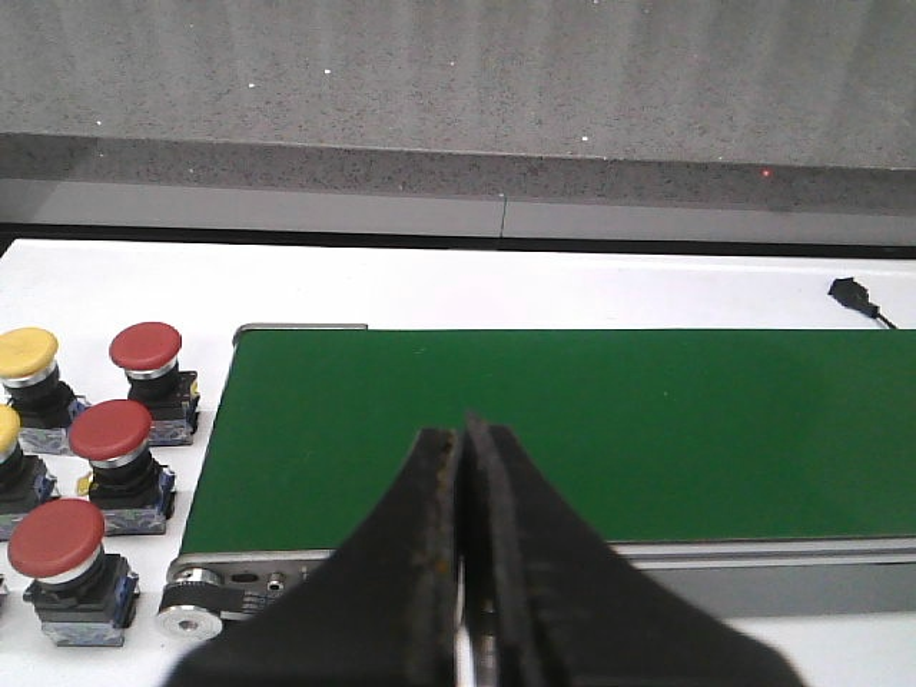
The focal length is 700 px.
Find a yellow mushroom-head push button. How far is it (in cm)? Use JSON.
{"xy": [46, 404], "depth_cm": 41.0}
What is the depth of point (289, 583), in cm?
31.3
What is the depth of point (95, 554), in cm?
31.2
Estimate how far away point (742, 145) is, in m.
0.593
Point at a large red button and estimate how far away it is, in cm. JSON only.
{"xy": [109, 430], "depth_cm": 35.3}
